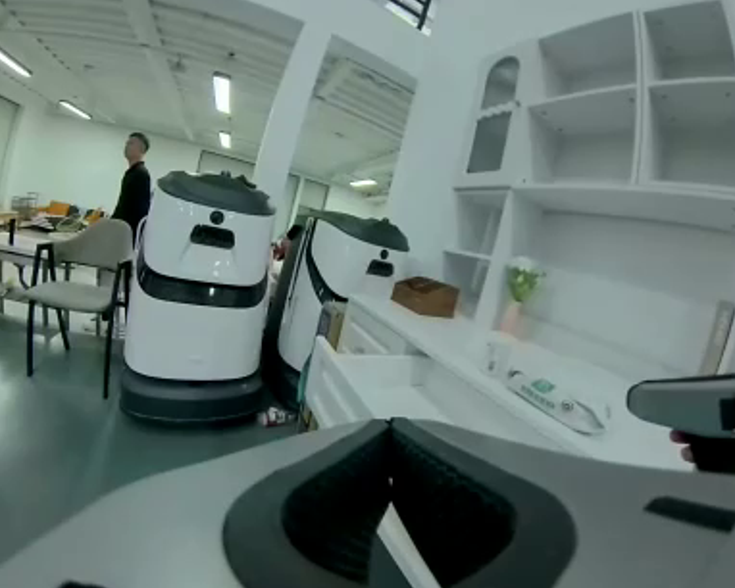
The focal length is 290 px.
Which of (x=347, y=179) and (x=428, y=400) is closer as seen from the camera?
(x=428, y=400)

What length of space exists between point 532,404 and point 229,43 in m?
3.46

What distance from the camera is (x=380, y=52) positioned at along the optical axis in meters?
1.79

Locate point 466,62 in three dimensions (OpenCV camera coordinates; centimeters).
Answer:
(61.4, -149.7, 149.5)

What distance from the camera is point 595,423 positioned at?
332mm

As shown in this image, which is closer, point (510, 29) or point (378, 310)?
point (378, 310)

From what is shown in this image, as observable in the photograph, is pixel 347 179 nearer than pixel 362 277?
No

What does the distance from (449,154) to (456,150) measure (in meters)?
0.07

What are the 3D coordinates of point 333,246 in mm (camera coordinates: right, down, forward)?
(-162, -225, 1373)

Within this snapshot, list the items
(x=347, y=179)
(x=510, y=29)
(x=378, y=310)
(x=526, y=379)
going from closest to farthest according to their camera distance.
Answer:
(x=526, y=379) → (x=378, y=310) → (x=510, y=29) → (x=347, y=179)

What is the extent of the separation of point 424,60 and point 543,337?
230.0 cm

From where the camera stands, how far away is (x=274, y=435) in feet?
4.20

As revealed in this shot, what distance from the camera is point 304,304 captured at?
142.0 cm

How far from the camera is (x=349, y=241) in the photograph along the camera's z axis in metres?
1.36

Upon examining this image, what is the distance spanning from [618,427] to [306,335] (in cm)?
127.9

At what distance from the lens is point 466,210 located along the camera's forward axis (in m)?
1.14

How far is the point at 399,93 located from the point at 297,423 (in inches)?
121.07

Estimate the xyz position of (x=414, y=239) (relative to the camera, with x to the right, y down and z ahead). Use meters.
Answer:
(0.294, -0.347, 1.786)

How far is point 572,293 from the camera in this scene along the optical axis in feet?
2.86

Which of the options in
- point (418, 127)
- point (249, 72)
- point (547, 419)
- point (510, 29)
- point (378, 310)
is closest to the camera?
point (547, 419)

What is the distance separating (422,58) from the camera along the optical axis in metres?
1.93

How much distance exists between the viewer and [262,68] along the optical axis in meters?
2.53

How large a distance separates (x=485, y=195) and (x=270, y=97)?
11.355 feet
